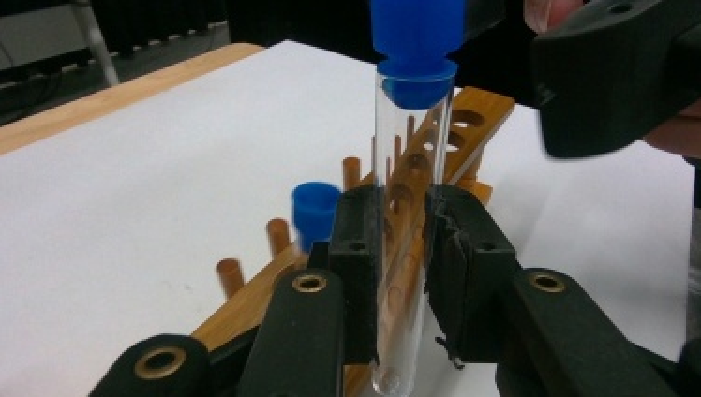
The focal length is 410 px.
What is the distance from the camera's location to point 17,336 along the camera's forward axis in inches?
8.75

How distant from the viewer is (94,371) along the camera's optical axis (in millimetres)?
207

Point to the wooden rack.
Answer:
[456,133]

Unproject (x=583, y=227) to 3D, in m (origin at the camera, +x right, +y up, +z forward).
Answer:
(0.174, -0.022, 0.295)

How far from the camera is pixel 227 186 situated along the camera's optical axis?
32.6 centimetres

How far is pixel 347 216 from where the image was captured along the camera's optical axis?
90mm

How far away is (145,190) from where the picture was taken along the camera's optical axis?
320 mm

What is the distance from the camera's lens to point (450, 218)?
0.085 m

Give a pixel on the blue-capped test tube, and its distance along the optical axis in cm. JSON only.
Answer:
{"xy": [409, 214], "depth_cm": 8.1}

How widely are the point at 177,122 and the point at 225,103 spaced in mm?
55

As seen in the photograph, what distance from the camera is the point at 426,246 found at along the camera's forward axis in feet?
0.286

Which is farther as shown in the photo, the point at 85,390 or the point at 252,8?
the point at 252,8

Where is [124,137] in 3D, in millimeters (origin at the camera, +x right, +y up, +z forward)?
(-207, 56, 380)

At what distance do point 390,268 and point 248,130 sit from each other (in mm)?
331

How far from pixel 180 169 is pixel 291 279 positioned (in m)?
0.302

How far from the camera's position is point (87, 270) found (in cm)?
25.8

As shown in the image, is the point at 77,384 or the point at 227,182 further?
the point at 227,182

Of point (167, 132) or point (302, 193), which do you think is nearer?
point (302, 193)

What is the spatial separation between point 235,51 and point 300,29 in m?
0.740
